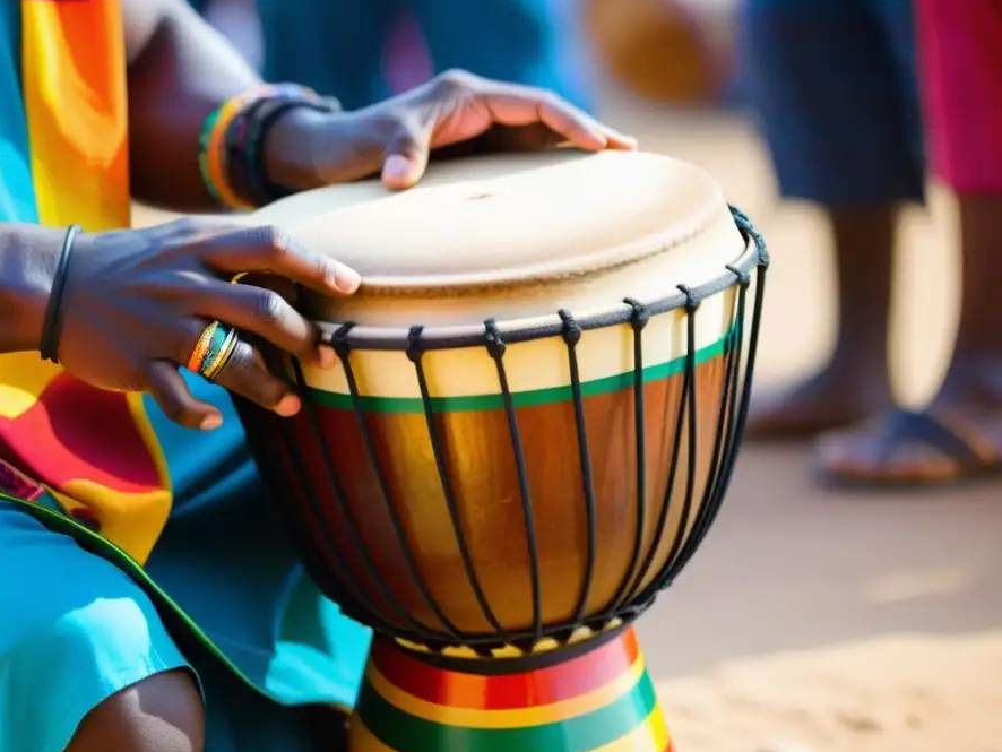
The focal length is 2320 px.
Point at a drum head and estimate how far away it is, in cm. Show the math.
Position in the image: (517, 230)
Edges: (257, 219), (728, 219)
Size in pixels = 728 - 257 = 471 px
Real size: about 26.3 cm
Distance = focal length * real size / size in pixels = 2320 * 26.3 / 471 = 129.5 cm
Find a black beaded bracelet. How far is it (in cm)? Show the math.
Position in the image: (57, 300)
Edges: (45, 360), (71, 225)
Size in pixels = sqrt((71 - 45)^2 + (360 - 225)^2) = 137 px
Real size: about 7.3 cm
Distance = focal length * real size / size in pixels = 2320 * 7.3 / 137 = 123.6 cm
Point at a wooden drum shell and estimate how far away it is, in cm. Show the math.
Position in the image: (459, 461)
Edges: (303, 542), (741, 333)
Size in pixels = sqrt((741 - 303)^2 + (542 - 333)^2) = 485 px
Real size: about 27.2 cm
Distance = focal length * real size / size in pixels = 2320 * 27.2 / 485 = 130.1 cm
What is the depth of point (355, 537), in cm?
134.3
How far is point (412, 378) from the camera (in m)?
1.267
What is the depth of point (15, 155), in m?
1.439
